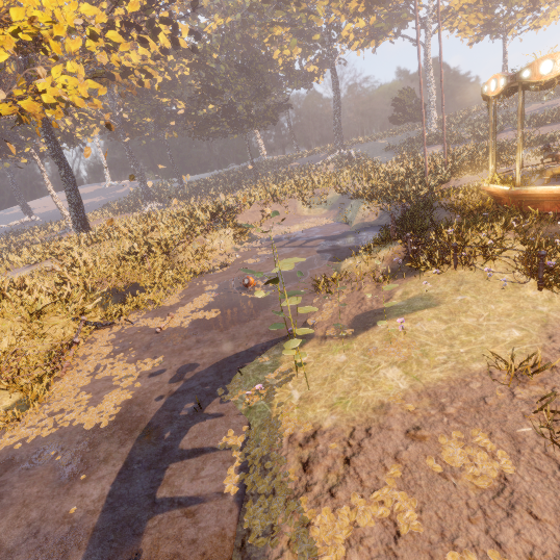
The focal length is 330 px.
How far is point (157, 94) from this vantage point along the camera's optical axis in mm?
53651

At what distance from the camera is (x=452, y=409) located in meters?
4.62

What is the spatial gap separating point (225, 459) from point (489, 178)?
45.2 feet

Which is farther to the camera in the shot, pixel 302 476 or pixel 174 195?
pixel 174 195

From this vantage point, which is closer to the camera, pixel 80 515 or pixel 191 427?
pixel 80 515

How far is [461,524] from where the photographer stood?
325 centimetres

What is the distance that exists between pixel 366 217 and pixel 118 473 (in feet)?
56.8

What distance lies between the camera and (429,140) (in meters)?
39.8

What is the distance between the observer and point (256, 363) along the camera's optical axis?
766cm

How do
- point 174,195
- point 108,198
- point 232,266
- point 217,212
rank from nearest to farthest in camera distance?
1. point 232,266
2. point 217,212
3. point 174,195
4. point 108,198

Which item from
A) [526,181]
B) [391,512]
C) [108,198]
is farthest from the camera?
[108,198]

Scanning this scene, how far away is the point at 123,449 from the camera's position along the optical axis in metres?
6.19

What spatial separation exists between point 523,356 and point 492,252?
4.02m

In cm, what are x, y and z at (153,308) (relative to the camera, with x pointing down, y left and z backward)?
(113, 492, -1336)

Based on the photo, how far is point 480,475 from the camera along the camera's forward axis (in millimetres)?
3656

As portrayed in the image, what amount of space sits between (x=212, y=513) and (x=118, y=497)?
170 centimetres

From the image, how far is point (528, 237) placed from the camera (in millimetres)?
8793

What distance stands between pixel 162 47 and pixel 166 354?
2815 cm

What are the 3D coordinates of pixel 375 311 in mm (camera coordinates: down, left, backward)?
(824, -2480, -8464)

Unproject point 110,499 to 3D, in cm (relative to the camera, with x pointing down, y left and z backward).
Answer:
(336, 258, -520)

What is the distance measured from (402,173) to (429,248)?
13.4m

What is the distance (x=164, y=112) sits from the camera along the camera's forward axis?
50.6 metres

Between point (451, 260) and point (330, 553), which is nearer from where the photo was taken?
point (330, 553)
